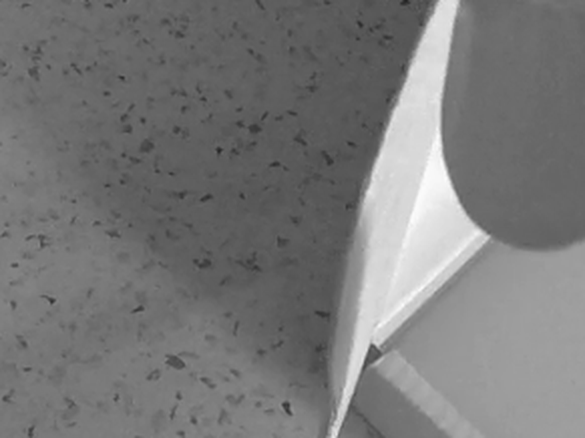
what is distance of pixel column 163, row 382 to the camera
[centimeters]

18.5 cm

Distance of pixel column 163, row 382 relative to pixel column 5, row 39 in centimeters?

10.2 cm

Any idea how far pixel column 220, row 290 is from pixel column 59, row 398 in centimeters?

4.7 cm

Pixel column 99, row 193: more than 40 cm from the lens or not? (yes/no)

no

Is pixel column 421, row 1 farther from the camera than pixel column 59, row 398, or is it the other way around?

pixel column 421, row 1

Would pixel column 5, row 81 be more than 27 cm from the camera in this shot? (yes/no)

no

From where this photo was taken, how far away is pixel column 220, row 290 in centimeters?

19.6 cm

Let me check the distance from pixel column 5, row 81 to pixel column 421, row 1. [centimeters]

12.0 cm

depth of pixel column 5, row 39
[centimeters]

21.4 cm

